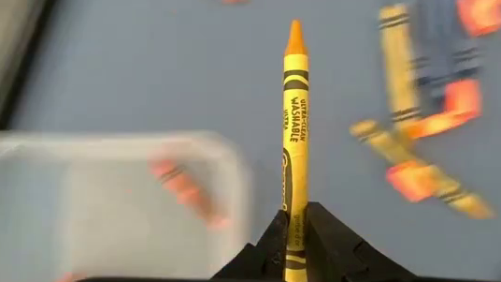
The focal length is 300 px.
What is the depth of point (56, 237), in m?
0.261
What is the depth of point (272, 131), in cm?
21.7
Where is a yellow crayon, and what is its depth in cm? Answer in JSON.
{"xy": [464, 200], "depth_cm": 18.0}
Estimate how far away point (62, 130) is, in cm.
26.7
